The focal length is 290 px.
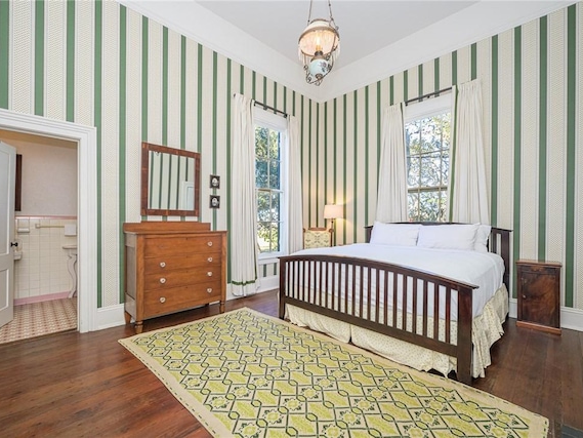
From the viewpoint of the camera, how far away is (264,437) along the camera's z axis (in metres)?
1.43

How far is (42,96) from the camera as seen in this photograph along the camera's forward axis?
2.54 m

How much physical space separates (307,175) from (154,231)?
3026 millimetres

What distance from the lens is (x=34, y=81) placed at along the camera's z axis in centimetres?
249

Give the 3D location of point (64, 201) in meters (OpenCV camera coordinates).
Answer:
(-3.45, -0.26, 4.17)

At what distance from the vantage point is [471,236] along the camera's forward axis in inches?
134

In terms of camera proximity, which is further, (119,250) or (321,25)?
(119,250)

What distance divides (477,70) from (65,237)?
6180 millimetres

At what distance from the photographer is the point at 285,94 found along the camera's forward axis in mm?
4891

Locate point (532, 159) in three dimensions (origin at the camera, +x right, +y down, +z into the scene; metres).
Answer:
(2.76, -0.68, 3.45)

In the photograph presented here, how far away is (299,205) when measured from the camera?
5.06 m

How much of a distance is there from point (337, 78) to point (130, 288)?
4706 millimetres

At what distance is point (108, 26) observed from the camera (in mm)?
2936

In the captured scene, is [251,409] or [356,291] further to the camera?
[356,291]

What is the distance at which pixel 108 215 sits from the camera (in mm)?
2935

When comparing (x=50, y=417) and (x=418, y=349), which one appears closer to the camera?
(x=50, y=417)

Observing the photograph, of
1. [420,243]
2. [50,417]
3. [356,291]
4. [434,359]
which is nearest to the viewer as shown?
[50,417]

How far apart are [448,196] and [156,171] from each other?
3.75 meters

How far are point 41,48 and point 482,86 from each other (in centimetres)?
489

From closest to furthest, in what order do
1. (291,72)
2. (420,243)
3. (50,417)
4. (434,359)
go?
(50,417) → (434,359) → (420,243) → (291,72)

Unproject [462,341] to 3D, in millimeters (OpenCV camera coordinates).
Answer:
(1143, 819, 1986)

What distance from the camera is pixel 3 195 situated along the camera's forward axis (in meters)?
2.80

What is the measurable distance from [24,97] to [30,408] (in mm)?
2494
